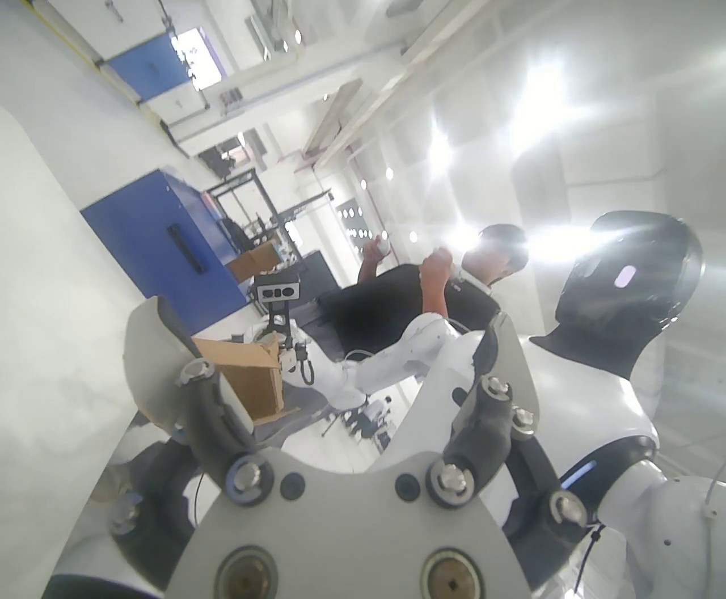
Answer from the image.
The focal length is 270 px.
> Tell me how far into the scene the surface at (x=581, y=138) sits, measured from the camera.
approximately 149.2 in
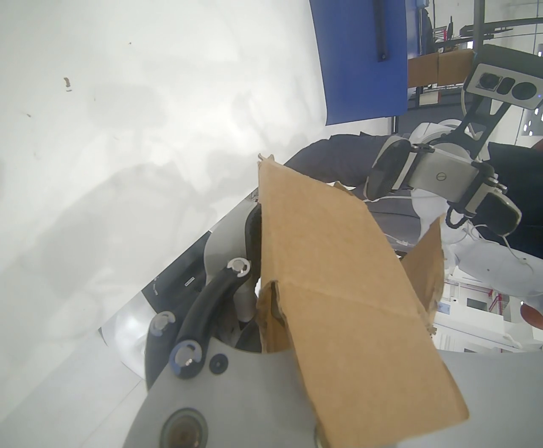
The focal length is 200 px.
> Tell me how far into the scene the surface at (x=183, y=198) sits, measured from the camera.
approximately 10.6 in
